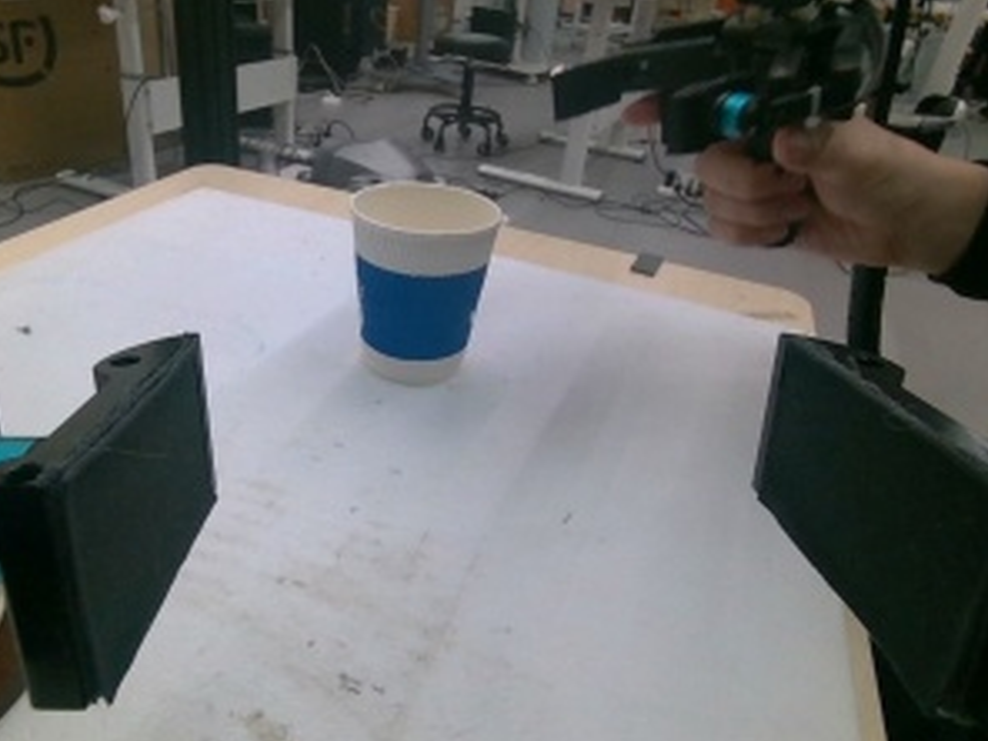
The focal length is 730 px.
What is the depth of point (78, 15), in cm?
233.7
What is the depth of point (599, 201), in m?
2.700
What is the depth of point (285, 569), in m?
0.280
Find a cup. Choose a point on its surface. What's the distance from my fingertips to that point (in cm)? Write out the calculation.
Where the fingertips would meet: pixel (483, 414), depth: about 11.4 cm
Cup: pixel (398, 288), depth: about 36.1 cm
Ahead = object depth - fingertip depth = 36.1 - 11.4 = 24.7 cm
Right of the fingertips: about -2.1 cm
Down from the fingertips: about -4.6 cm
Distance = sqrt(ahead^2 + right^2 + down^2) = sqrt(24.7^2 + (-2.1)^2 + (-4.6)^2) = 25.2 cm
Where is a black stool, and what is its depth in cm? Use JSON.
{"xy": [472, 45], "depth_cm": 296.3}
